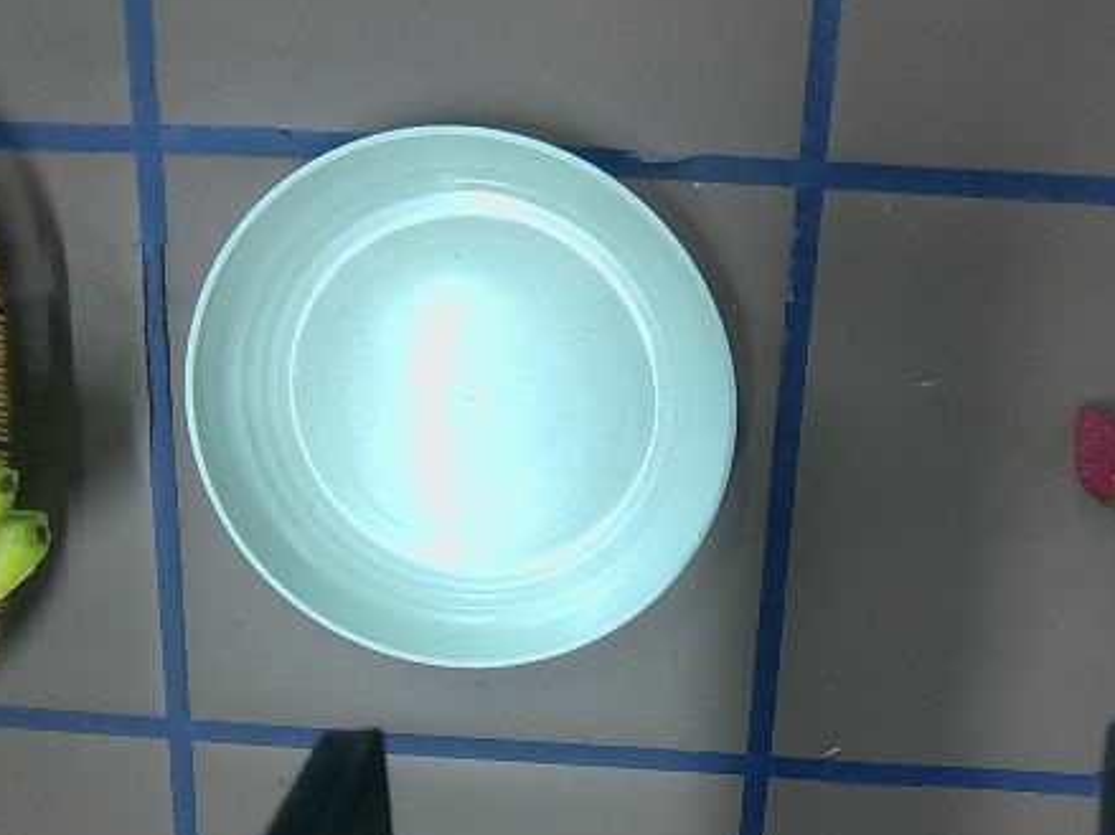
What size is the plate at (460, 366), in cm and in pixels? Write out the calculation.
Physical size ≈ 19.3 cm
Edges: (186, 397), (735, 397)
Size in pixels = 735 − 186 = 549 px
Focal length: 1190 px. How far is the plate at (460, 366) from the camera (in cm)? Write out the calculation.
Distance from the camera = focal length × physical size / size in pixels = 1190 × 19.3 / 549 = 41.8 cm
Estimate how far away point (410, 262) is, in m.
0.424
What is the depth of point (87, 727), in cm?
48.5
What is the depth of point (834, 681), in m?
0.473
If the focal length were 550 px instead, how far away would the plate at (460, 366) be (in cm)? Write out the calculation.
Distance from the camera = focal length × physical size / size in pixels = 550 × 19.3 / 549 = 19.3 cm
